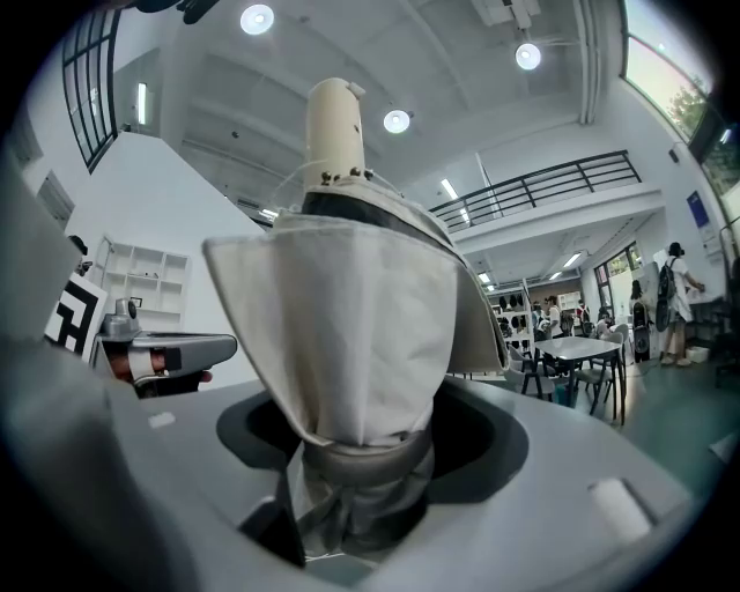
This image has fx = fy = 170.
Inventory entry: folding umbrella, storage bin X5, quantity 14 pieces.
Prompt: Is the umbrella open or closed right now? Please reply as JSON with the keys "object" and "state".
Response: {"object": "umbrella", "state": "closed"}

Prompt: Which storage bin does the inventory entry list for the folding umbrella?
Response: Bin X5

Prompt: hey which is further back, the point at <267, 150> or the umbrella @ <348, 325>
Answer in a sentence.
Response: Out of the point at <267, 150> and the umbrella @ <348, 325>, the one further from the camera is the point at <267, 150>.

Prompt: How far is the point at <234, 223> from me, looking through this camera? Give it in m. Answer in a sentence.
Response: The photo places the point at <234, 223> at a depth of 1.92 m.

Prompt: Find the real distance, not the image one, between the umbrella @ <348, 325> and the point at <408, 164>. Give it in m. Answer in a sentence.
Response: The actual distance between the umbrella @ <348, 325> and the point at <408, 164> is close to 5.22 m.

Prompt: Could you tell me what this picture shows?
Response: A fisheye view from a grey gripper shows a pale umbrella with a cream handle up close, in a bright, high-ceilinged room with tables, shelves, a railed upper level and a few people in the background.

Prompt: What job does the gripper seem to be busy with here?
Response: Handling an umbrella

